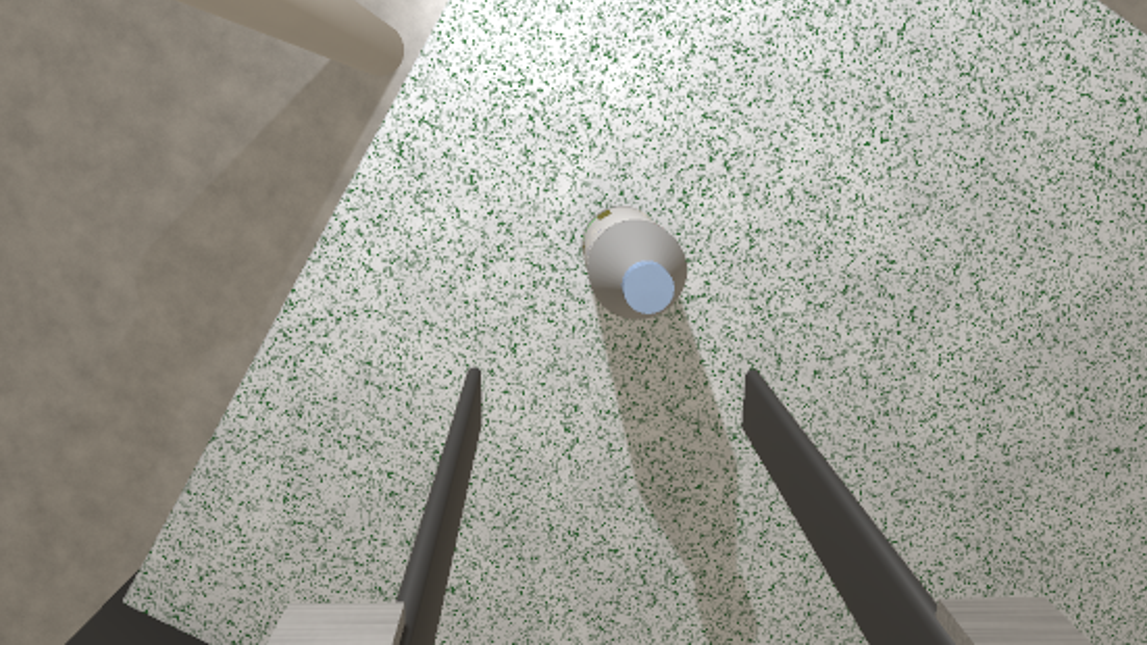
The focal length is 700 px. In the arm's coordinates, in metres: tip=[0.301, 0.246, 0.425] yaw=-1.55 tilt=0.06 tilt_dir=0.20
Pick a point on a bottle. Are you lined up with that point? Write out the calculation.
Bottle: pixel (629, 252)
Spot straight below the gripper: (573, 214)
Error right in the picture ≈ 0.032 m
Error up in the picture ≈ -0.008 m
Picture right, in the arm's axes = (cos(yaw), sin(yaw)) = (cos(-1.55), sin(-1.55)) = (0.021, -1.000)
Picture up, in the arm's axes = (-sin(yaw), cos(yaw)) = (1.000, 0.021)
Move = error right · picture right + error up · picture up = 0.032 · (0.021, -1.000) + (-0.008) · (1.000, 0.021) = (-0.007, -0.032) m
Goal = tip + move = (0.301, 0.246) + (-0.007, -0.032) = (0.294, 0.214) m
Length of the move = √((-0.007)² + (-0.032)²) = 0.033 m
Lined up (within 0.02 m)? 0.033 ≥ 0.02, so no
